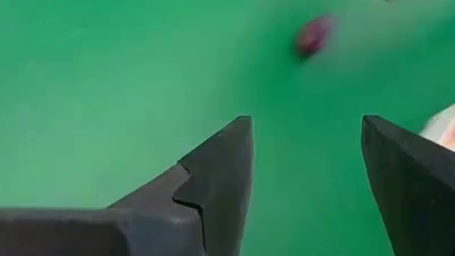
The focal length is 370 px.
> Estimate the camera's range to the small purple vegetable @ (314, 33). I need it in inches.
12.1 in
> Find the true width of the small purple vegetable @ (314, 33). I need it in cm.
2.4 cm
